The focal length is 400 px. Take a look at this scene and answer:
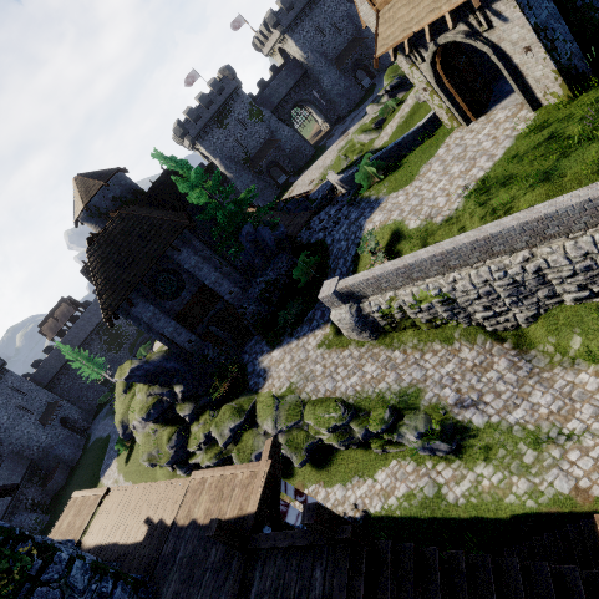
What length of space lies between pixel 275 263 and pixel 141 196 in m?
16.4

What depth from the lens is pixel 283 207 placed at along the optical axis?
34.2m

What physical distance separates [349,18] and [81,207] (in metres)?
49.2

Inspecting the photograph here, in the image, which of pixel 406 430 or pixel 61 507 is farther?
pixel 61 507

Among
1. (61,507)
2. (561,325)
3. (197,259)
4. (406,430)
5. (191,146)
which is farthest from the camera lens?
(191,146)

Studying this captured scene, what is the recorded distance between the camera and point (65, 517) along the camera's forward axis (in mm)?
19726

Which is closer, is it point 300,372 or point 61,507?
point 300,372

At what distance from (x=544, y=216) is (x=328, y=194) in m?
17.2

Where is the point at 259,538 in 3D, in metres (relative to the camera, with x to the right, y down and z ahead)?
(-0.90, 5.26, 8.95)

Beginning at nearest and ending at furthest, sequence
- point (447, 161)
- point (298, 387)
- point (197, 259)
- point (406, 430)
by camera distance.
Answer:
1. point (406, 430)
2. point (447, 161)
3. point (298, 387)
4. point (197, 259)

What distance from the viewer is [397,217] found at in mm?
17232

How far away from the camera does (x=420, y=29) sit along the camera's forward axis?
13.9 meters

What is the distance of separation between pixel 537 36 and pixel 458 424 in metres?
12.4

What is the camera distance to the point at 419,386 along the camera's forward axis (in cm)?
1525

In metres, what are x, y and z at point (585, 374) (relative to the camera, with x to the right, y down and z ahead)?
(8.42, 2.18, 12.24)

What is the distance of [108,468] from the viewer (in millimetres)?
37614

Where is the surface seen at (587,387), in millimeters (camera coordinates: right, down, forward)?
(8287, 2533, 12005)

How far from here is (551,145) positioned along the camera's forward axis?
41.6 ft

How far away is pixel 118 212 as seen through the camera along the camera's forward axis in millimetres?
22138

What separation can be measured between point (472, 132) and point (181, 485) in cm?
1769

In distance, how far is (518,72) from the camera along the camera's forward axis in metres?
13.7

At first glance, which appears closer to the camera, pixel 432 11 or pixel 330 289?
pixel 432 11

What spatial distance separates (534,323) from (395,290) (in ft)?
15.7
